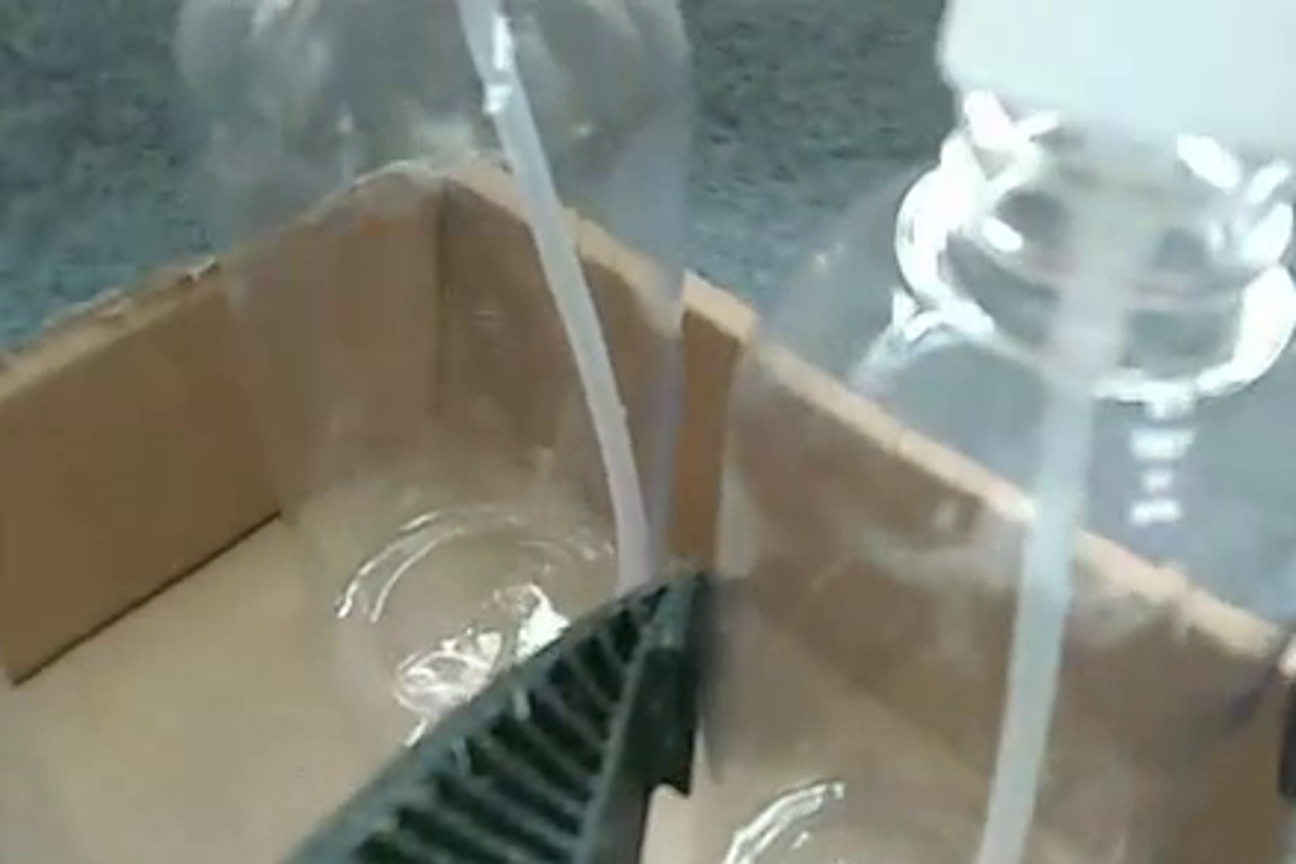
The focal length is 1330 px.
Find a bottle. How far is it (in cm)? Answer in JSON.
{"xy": [439, 75], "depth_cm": 10.5}
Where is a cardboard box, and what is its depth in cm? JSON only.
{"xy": [84, 460], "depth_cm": 14.6}
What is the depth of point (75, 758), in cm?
14.6
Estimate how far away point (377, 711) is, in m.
0.156
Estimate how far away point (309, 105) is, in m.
0.104
